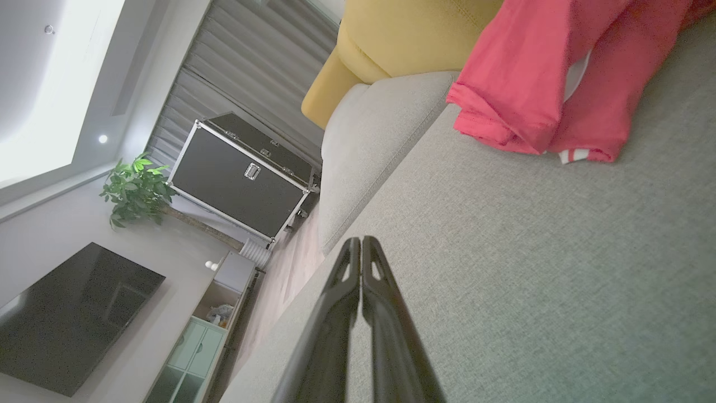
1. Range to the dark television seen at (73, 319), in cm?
About 189.8 centimetres.
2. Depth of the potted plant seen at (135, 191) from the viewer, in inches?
111.3 inches or so.
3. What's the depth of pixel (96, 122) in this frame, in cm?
Roughly 286.1 centimetres from the viewpoint.
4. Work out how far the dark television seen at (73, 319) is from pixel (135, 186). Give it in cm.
Around 144.3 centimetres, point to point.
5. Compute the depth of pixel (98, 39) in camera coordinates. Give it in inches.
90.9 inches.
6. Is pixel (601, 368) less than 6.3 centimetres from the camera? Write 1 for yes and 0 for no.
0
